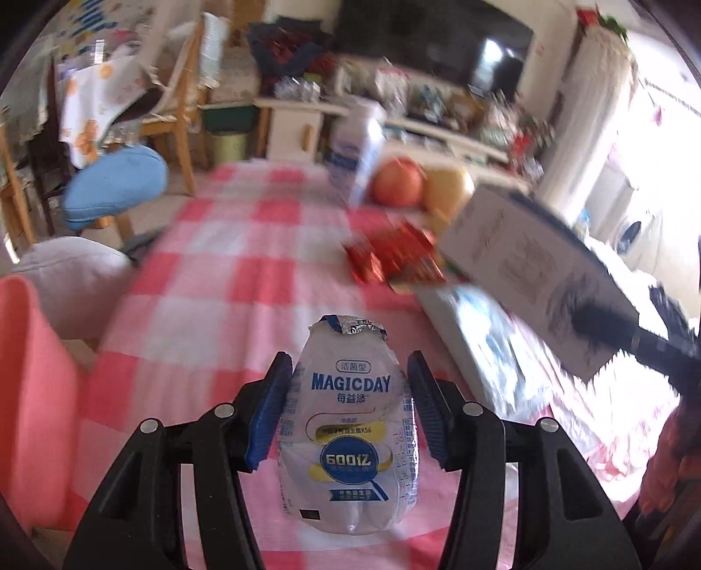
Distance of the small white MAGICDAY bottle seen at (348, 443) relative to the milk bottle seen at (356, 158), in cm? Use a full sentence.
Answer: From the milk bottle seen at (356, 158) to the small white MAGICDAY bottle seen at (348, 443) it is 28.3 cm.
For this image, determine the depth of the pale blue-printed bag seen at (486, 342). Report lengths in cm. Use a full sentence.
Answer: The z-distance from the camera to the pale blue-printed bag seen at (486, 342) is 18.8 cm.
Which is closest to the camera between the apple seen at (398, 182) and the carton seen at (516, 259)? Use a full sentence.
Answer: Of the apple seen at (398, 182) and the carton seen at (516, 259), nearest the camera position is the carton.
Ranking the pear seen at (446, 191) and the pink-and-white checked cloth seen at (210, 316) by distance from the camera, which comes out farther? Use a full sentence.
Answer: Between the pear seen at (446, 191) and the pink-and-white checked cloth seen at (210, 316), the more distant from the lens is the pear.
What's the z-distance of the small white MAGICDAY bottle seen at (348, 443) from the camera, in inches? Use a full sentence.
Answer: The range from the camera to the small white MAGICDAY bottle seen at (348, 443) is 3.4 in.
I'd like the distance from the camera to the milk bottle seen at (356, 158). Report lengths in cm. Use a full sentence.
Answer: The estimated depth of the milk bottle seen at (356, 158) from the camera is 28.2 cm.
